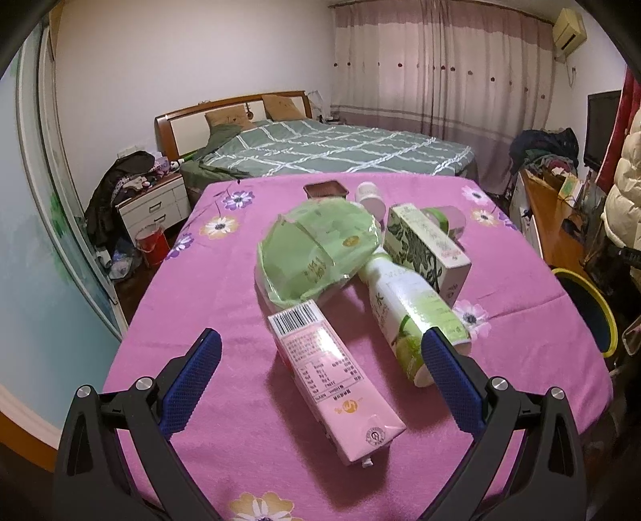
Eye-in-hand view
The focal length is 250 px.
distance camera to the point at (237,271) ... 300 millimeters
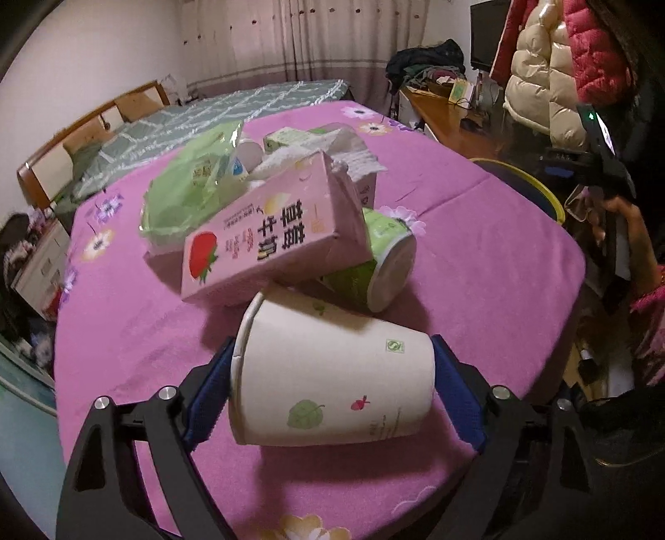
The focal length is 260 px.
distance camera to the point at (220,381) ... 84 millimeters
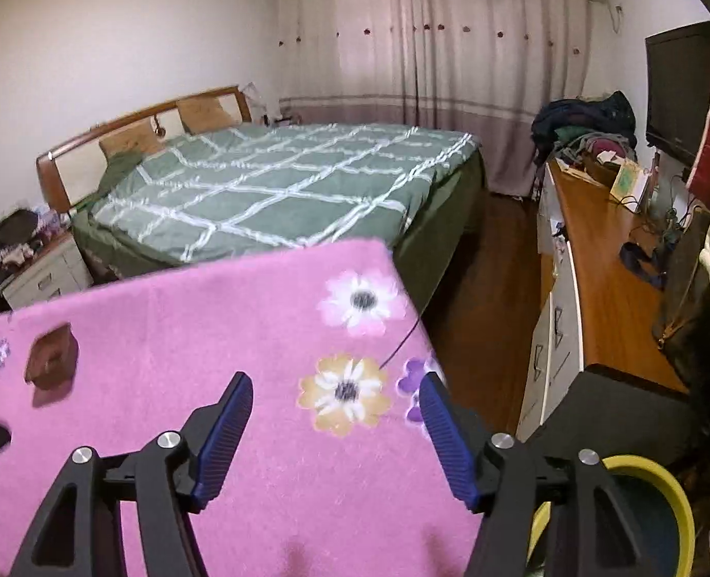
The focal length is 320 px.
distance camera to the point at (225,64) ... 2171 millimeters
